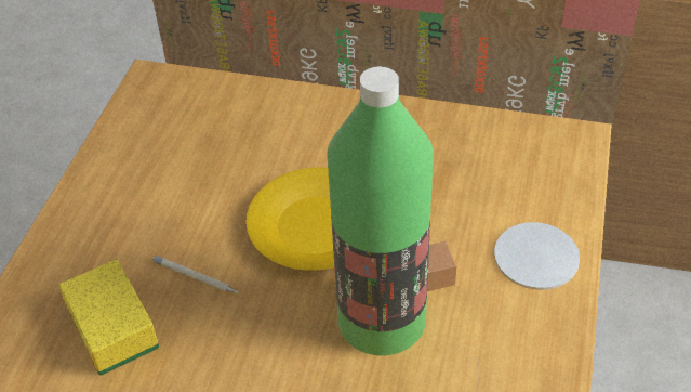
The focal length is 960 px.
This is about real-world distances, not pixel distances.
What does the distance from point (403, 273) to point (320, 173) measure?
266 millimetres

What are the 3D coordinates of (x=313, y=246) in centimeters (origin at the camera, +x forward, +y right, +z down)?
(103.0, -3.5, 5.4)

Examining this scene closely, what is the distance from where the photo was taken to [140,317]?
36.58 inches

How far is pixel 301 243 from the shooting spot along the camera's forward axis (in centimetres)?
103.4

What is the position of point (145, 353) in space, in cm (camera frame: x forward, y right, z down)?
(94.6, -19.5, 15.3)

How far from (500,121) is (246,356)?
432mm

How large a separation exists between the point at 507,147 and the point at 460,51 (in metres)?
0.185

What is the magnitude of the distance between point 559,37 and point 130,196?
55.8 centimetres

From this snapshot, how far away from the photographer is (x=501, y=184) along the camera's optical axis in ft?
3.568

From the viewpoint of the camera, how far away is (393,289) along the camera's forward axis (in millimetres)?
863

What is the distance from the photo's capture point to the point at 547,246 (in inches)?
40.10

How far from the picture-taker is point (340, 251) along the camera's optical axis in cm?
85.4

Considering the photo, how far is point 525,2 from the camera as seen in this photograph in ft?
3.848

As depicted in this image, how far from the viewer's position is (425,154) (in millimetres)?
781

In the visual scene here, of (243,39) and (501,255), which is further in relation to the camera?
(243,39)

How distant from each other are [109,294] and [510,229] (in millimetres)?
422

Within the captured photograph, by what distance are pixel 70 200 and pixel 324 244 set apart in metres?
0.297

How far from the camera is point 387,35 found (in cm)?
126.1

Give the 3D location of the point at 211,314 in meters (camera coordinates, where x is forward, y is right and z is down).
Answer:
(0.979, -0.135, 0.119)

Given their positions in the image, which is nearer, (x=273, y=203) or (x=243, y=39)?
(x=273, y=203)
